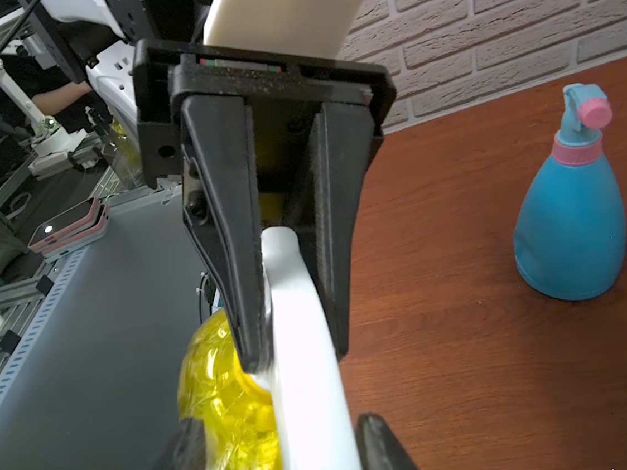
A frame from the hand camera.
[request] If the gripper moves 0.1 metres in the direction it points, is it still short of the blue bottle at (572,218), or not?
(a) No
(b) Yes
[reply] b
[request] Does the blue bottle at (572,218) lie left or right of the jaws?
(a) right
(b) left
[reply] a
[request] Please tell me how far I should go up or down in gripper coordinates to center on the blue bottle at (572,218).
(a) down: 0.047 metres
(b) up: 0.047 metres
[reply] a
